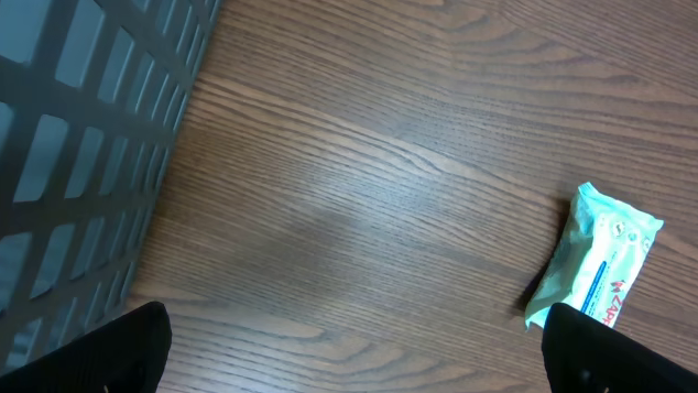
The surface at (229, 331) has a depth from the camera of 27.7 cm.
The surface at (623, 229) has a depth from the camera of 27.4 cm.
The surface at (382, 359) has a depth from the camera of 29.0 cm.
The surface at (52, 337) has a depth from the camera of 15.6 cm.
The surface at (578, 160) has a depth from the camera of 30.3 cm.
